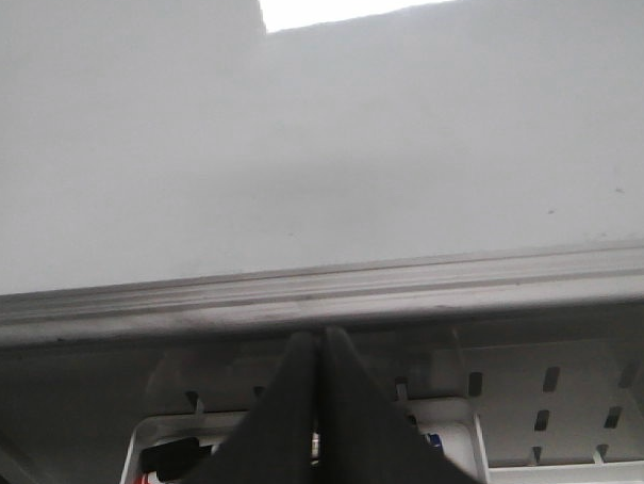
Q1. Which one's further back, the tray at (465, 440) or pixel (198, 126)?
A1. It's the tray at (465, 440).

Q2. What distance separates pixel (585, 188) from the camera?
A2. Roughly 17.8 cm.

Q3. distance the tray at (465, 440) and pixel (364, 273)
A3. They're about 16.5 cm apart.

Q4. In this picture, how far from the camera is pixel (191, 291)?
A4. Roughly 18.8 cm from the viewpoint.

Q5. Can you see whether pixel (56, 388) or pixel (523, 73) is farther from the camera?
A5. Pixel (56, 388), I'd say.

Q6. what is distance of pixel (364, 273) to the camera
A6. About 17.9 cm.

Q7. How far from pixel (248, 272) is pixel (523, 73)?
A7. That's roughly 11.9 cm.

Q8. Find the depth of pixel (248, 272).
A8. Roughly 18.9 cm from the viewpoint.

